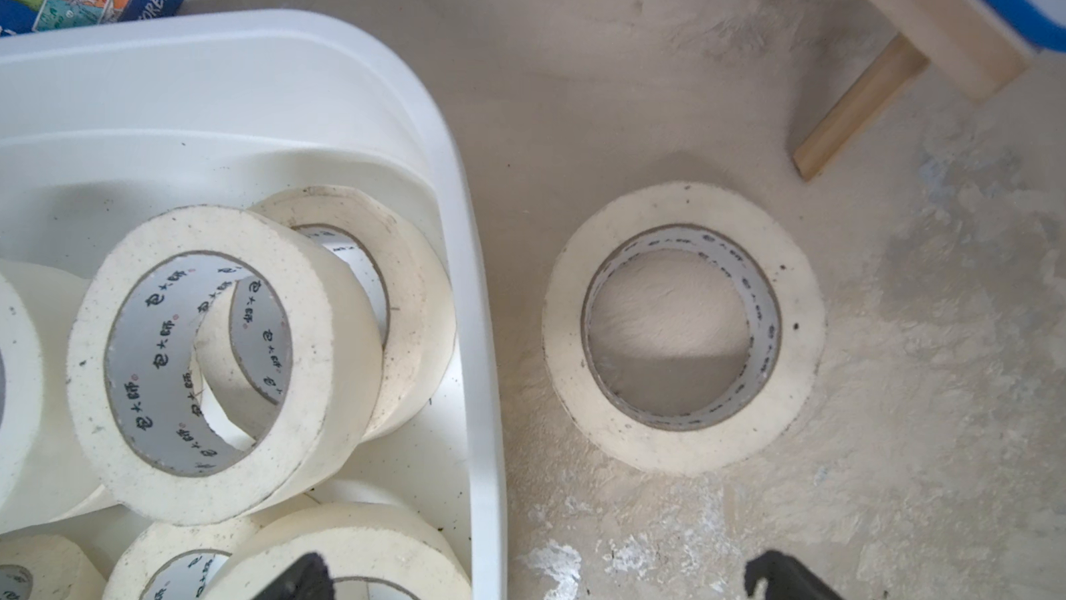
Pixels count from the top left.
To pass between the cream masking-tape roll at (29, 587) and the art tape roll at (684, 217) without going around either, which side of the art tape roll at (684, 217) should the fingers skim past, right or left?

left

If this photo were mirrored top-to-bottom, would the cream masking-tape roll at (29, 587) appear on the right or left of the art tape roll at (684, 217)?

left

